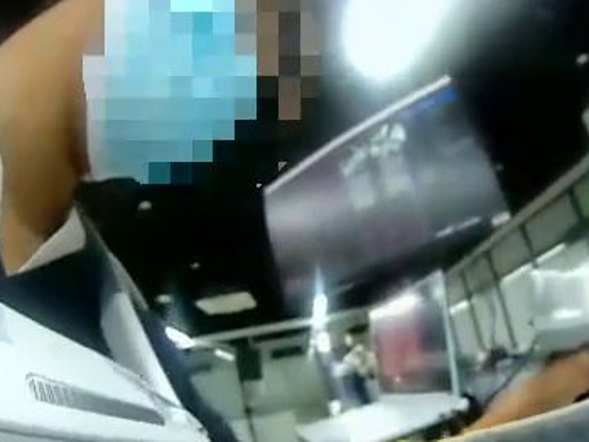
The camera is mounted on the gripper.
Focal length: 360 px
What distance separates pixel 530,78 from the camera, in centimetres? 224.2 centimetres
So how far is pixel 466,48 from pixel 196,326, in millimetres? 4631 millimetres
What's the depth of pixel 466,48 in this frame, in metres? 2.137 metres
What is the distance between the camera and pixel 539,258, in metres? 3.732 metres
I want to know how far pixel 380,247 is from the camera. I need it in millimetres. 738 millimetres
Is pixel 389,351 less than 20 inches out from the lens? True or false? false
